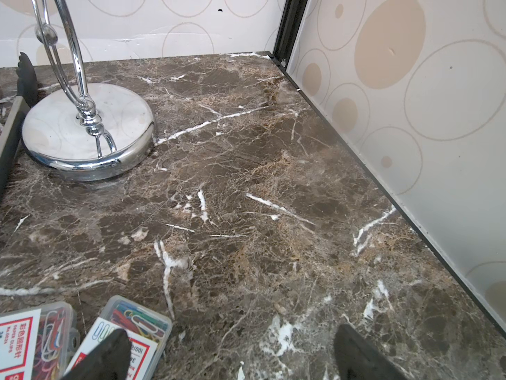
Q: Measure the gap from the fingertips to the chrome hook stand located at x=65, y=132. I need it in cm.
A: ~28.1 cm
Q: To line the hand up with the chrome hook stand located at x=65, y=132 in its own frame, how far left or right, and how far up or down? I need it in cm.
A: left 18.9 cm, then up 4.1 cm
